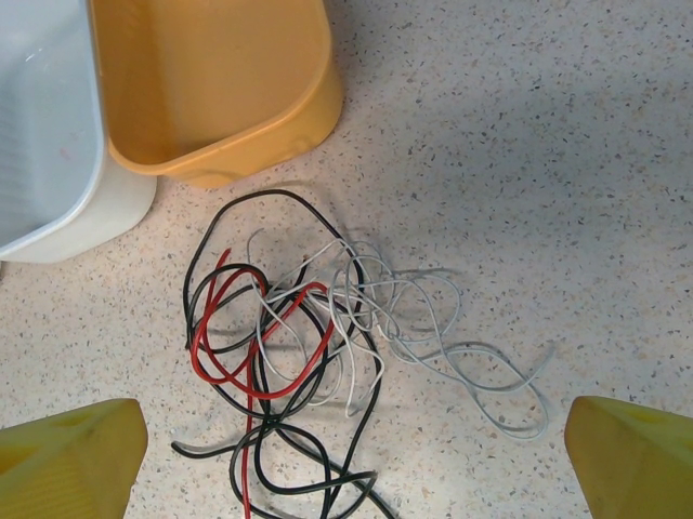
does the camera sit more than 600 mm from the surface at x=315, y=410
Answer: no
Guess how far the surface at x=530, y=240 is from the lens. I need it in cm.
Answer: 25.0
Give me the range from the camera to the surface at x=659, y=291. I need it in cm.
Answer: 22.6
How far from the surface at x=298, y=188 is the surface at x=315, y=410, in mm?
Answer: 151
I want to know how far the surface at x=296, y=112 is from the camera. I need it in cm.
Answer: 23.9
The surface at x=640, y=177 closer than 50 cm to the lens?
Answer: yes
